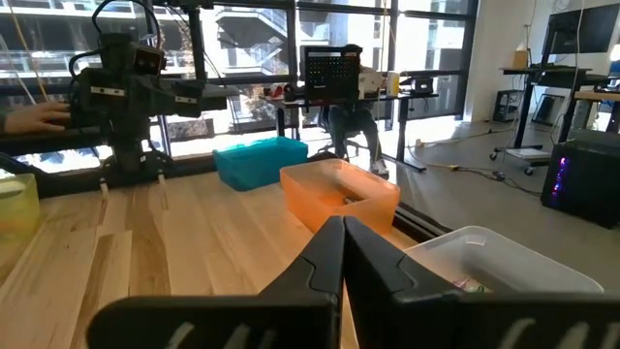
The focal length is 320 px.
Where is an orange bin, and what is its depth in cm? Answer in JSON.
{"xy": [330, 188], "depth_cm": 60.6}
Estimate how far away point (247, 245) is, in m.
0.444
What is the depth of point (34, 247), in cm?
44.3
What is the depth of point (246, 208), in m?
0.556
